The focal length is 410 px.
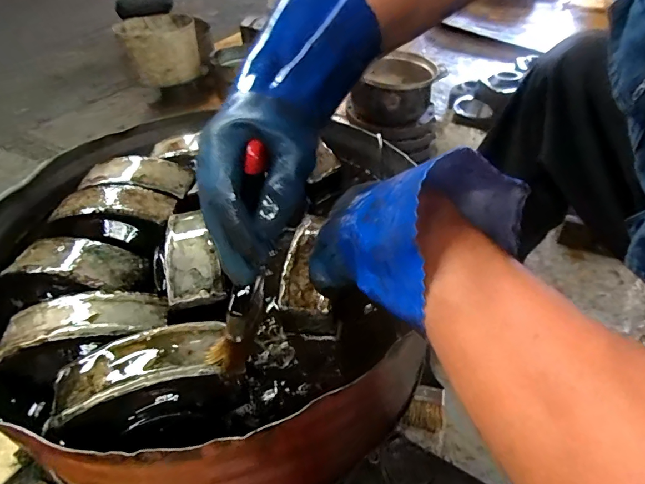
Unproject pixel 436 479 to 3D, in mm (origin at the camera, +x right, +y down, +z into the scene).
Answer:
(174, 363, 633)

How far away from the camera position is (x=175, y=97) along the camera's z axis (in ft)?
5.616

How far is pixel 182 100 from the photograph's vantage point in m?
1.717

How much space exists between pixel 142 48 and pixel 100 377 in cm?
143.5

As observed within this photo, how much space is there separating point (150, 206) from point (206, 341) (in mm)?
256

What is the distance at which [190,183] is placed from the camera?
604 millimetres

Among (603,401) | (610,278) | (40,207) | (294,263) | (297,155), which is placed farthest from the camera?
(610,278)

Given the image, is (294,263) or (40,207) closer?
(294,263)

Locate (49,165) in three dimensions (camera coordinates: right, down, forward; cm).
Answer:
(-40.7, -11.5, 61.7)

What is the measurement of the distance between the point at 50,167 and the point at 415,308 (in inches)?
24.63

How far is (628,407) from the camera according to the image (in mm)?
134

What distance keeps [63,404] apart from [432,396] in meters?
0.557

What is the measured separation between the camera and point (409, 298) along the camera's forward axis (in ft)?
0.721

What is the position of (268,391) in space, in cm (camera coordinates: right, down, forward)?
(-5.4, 15.0, 41.5)

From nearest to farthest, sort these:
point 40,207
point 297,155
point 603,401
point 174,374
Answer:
point 603,401, point 297,155, point 174,374, point 40,207

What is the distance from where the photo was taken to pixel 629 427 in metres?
0.131

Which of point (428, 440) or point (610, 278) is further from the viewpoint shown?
point (610, 278)

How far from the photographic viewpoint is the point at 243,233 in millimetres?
291

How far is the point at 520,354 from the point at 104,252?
45.8 centimetres

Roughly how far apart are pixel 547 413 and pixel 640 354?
0.042 meters

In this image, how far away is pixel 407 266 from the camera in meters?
0.216

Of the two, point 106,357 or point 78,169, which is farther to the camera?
point 78,169

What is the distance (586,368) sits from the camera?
14.9cm
